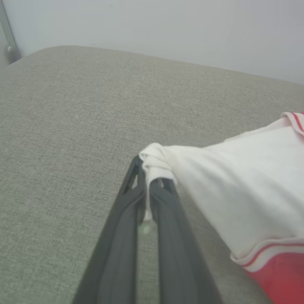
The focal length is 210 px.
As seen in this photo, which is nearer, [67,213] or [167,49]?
[67,213]

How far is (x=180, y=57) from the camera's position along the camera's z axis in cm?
58.1

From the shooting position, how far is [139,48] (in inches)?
23.33

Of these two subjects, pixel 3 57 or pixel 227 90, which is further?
pixel 3 57

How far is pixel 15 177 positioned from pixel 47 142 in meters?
0.046

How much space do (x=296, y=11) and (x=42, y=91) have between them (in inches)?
22.48

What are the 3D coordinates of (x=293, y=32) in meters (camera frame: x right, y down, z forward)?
(0.347, -0.295, 0.475)

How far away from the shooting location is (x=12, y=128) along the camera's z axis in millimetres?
231

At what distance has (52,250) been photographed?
155mm

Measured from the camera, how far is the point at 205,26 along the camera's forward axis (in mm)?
514

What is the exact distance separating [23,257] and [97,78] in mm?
255

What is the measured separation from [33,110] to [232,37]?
50.6 cm

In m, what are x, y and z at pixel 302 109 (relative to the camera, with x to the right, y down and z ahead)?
(0.228, -0.064, 0.300)

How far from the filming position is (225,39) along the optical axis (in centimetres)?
52.3

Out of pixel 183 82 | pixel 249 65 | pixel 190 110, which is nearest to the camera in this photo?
pixel 190 110

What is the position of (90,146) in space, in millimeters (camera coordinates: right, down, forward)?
(-64, -7, 218)

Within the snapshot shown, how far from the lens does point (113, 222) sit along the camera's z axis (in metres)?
0.067

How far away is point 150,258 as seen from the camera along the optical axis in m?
0.154

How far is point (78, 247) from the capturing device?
0.157 metres

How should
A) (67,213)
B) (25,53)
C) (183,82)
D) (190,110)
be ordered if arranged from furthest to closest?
(25,53) > (183,82) > (190,110) > (67,213)

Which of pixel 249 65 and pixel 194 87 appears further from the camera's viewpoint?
pixel 249 65

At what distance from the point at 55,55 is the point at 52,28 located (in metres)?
0.321

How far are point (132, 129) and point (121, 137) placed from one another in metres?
0.018
